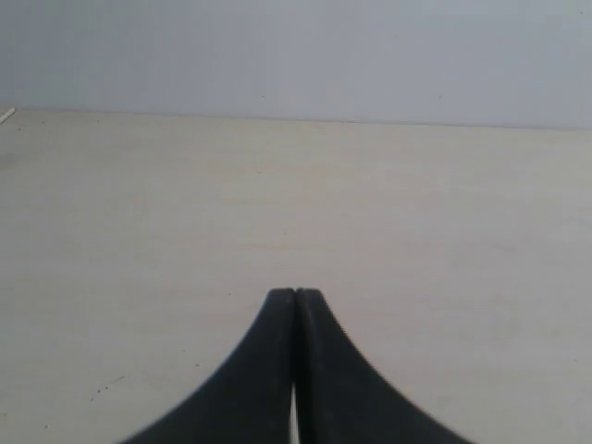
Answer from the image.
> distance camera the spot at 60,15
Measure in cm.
56.7 centimeters
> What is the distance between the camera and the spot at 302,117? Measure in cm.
66.1 centimeters
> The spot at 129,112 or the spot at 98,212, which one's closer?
the spot at 98,212
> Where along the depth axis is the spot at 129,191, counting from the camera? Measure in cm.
48.8 centimeters
